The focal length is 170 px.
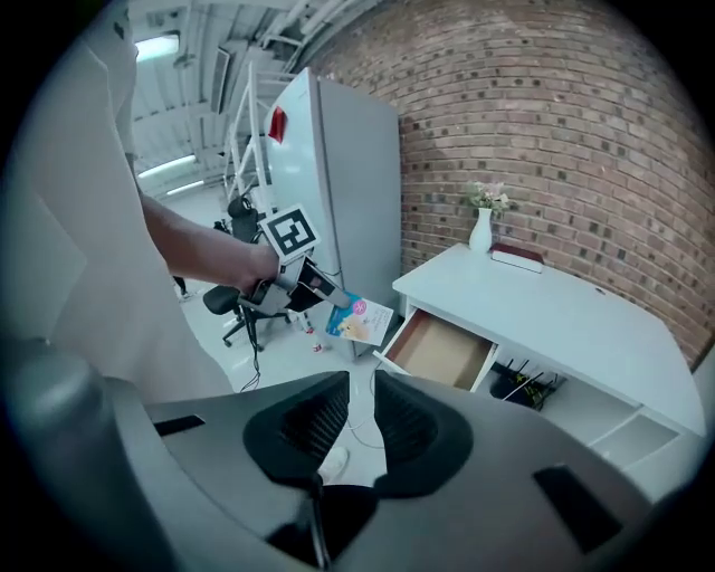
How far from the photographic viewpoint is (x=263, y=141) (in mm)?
790

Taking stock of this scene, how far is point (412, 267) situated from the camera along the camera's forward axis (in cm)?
124.0

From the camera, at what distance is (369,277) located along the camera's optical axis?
1026 millimetres

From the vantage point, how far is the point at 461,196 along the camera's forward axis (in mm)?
789

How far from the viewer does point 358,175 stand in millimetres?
737

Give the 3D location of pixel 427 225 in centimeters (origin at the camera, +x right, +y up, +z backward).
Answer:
(44.7, 39.9, -102.1)

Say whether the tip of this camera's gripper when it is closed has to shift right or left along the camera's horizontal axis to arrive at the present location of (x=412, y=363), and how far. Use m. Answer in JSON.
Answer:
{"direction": "right", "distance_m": 0.214}

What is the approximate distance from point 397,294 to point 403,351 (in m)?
0.752

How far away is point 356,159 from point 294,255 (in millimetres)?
751

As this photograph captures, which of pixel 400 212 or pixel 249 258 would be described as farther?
pixel 400 212

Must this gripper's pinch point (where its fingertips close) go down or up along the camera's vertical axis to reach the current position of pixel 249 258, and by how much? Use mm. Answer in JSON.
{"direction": "up", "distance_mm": 91}

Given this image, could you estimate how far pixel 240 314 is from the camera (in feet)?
5.292

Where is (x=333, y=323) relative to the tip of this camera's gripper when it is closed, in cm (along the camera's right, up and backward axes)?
(-4.0, -1.6, -19.9)

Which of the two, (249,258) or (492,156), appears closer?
(249,258)

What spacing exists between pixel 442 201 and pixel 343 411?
43.48 inches

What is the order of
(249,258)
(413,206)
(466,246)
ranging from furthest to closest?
1. (413,206)
2. (466,246)
3. (249,258)

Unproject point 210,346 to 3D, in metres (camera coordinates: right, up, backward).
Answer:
(-1.524, -0.625, -1.351)

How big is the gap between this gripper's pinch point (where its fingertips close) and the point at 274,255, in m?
0.186

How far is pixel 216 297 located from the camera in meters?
1.136

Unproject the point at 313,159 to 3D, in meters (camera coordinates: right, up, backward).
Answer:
(-0.183, 0.513, -0.575)

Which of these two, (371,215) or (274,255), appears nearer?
(274,255)

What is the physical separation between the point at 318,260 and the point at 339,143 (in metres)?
0.571

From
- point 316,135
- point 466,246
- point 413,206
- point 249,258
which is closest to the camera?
point 249,258

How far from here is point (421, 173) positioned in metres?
0.893

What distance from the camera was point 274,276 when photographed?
226 mm

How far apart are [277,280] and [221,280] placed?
0.085 m

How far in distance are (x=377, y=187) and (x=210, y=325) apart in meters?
2.285
